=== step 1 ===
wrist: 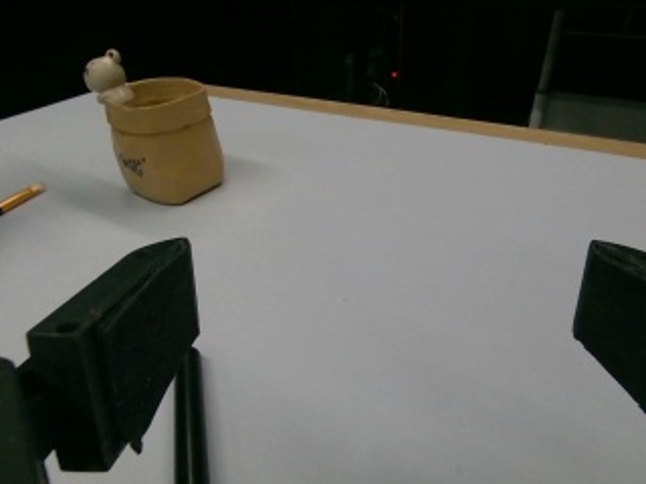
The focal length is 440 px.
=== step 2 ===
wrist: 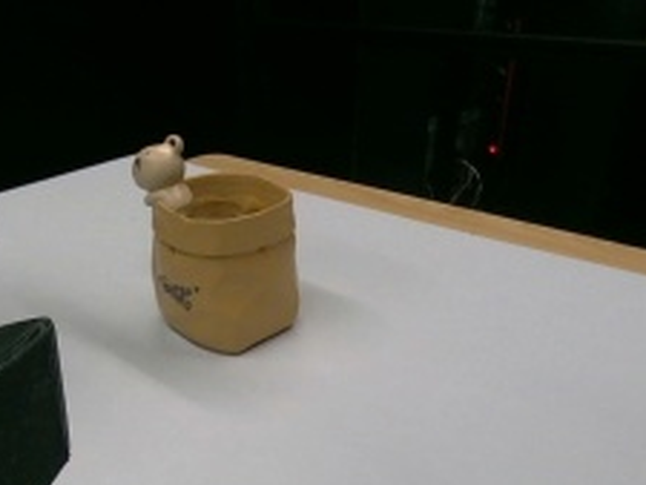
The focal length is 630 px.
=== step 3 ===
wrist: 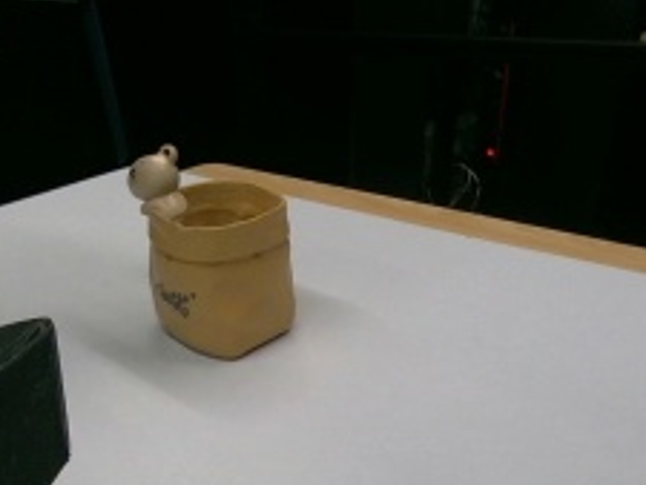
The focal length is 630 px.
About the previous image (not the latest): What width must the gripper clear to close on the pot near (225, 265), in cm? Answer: Close to 7.4 centimeters.
